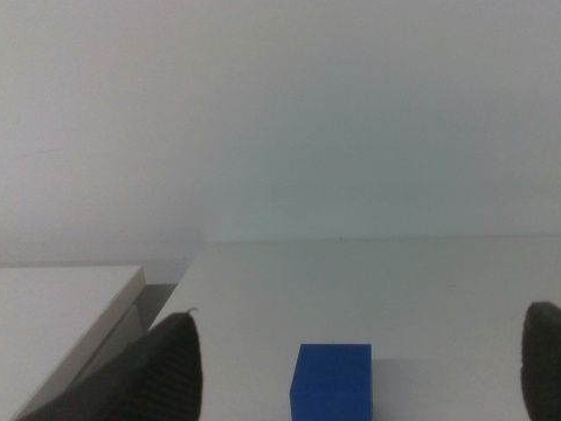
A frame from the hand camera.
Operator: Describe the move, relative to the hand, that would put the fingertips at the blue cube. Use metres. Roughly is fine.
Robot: left by 0.01, down by 0.16, forward by 0.18
